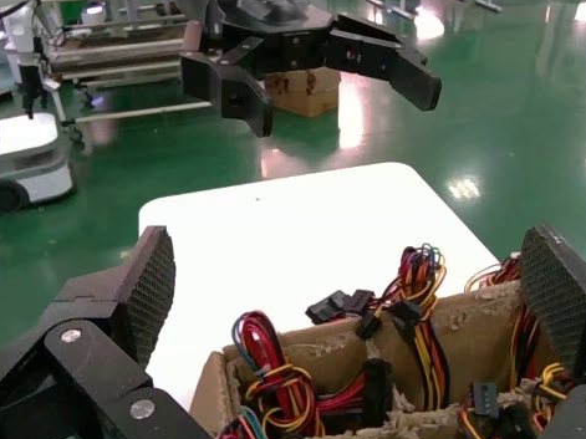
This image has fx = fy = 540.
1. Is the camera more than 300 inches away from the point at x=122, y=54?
No
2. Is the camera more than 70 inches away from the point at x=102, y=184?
Yes
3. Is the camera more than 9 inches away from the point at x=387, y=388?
Yes
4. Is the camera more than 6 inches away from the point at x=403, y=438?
Yes
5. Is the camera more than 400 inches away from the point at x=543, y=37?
No
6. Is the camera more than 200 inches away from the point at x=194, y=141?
No
